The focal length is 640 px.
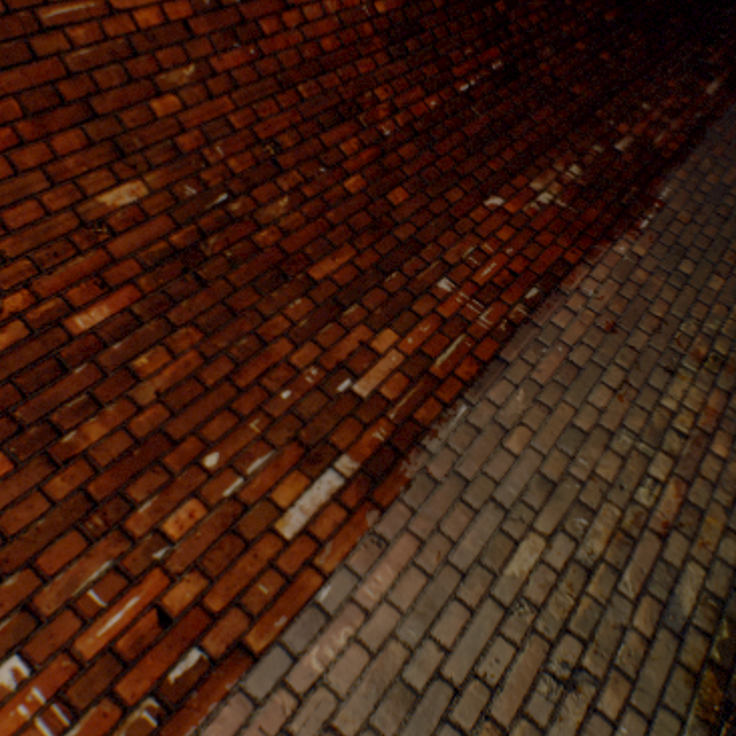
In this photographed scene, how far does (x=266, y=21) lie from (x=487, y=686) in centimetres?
318

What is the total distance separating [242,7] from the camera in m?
3.20

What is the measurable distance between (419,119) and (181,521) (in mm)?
2610

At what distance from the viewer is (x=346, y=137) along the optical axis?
346cm

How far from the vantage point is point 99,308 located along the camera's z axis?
265cm

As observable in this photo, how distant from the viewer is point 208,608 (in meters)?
2.24

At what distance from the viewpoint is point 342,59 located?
3558 mm

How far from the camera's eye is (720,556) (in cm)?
249

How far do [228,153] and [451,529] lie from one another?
200 cm

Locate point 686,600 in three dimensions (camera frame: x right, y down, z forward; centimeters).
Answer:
(120, 86, 237)

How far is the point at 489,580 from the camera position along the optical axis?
237 centimetres

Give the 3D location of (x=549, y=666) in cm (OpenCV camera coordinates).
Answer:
(62, 99, 221)

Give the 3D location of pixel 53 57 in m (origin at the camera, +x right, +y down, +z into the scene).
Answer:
(-1.27, -1.28, 2.68)

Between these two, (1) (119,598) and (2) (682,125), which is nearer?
(1) (119,598)

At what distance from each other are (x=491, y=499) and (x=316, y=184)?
1791 millimetres

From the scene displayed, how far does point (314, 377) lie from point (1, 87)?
64.8 inches

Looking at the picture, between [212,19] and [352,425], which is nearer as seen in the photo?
[352,425]

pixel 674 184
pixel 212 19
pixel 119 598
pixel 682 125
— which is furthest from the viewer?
pixel 682 125

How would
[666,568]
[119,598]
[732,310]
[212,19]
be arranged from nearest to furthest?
[119,598] < [666,568] < [212,19] < [732,310]

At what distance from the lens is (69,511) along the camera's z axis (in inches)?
92.1

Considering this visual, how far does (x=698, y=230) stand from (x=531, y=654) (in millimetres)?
2844

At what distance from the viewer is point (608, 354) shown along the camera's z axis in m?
3.07

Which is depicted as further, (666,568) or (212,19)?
(212,19)
